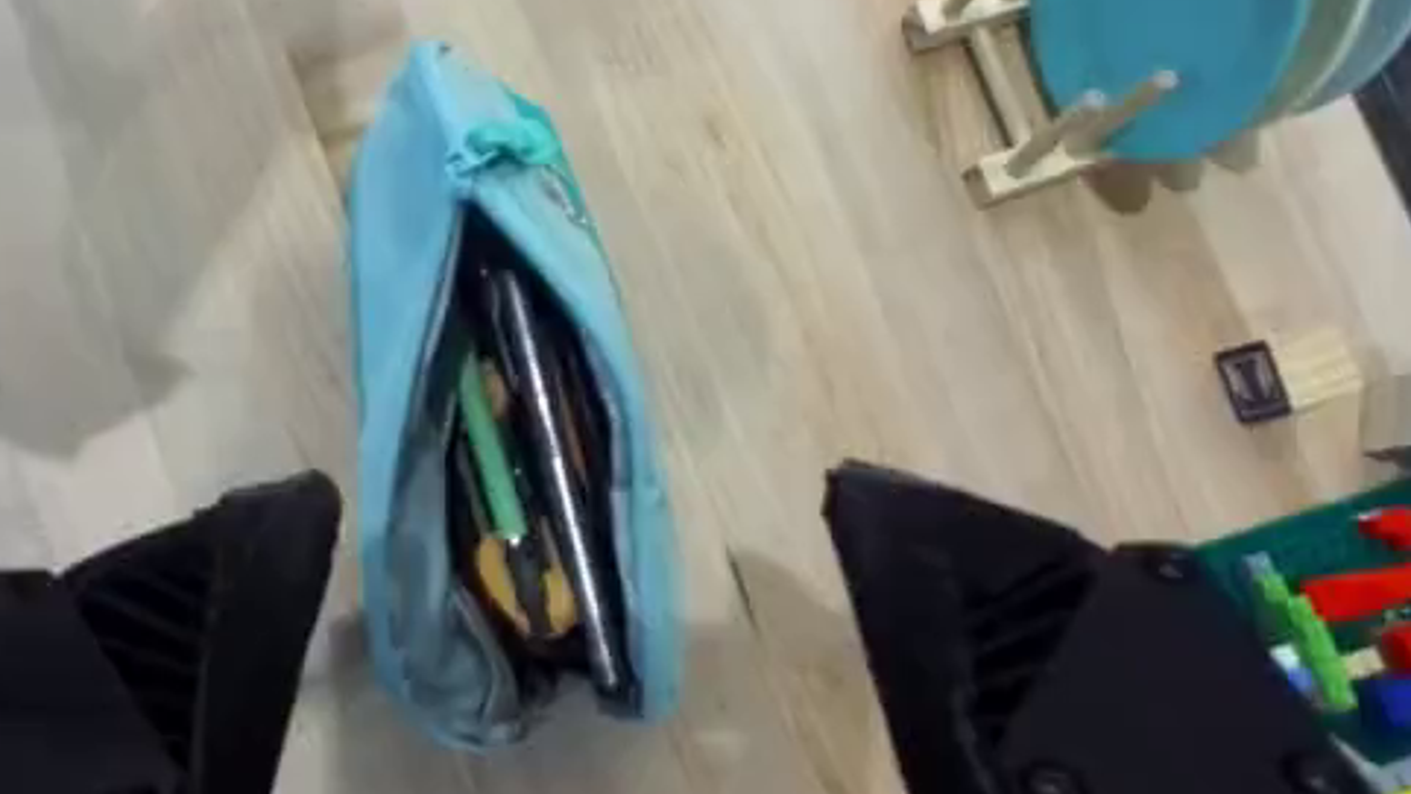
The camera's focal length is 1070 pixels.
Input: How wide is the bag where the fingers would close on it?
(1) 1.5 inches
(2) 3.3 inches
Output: 2
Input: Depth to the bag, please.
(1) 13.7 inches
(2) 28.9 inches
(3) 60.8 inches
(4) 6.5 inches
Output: 1
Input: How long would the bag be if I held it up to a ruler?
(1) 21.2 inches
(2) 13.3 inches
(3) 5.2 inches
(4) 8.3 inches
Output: 4
